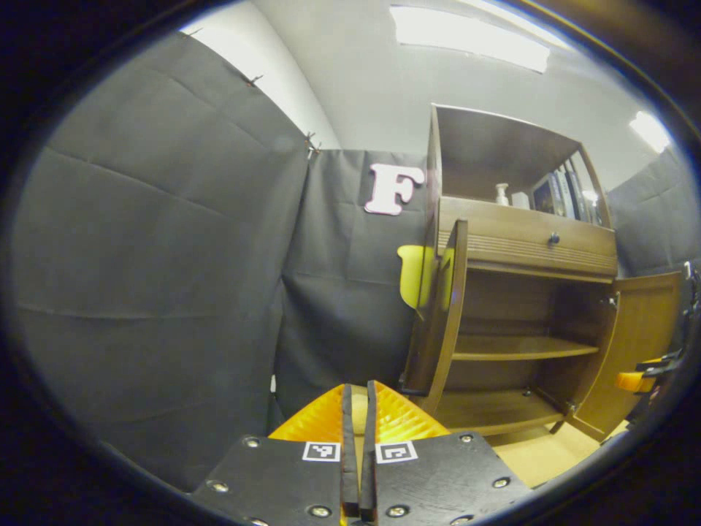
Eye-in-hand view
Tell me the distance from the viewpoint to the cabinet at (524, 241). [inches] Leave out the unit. 17.0
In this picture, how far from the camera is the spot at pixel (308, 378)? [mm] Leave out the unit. 867
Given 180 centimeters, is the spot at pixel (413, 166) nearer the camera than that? Yes
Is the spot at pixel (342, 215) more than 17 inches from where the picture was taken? Yes
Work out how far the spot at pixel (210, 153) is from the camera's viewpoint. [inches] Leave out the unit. 29.7
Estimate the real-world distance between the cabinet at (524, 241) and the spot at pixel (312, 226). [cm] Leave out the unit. 80.4
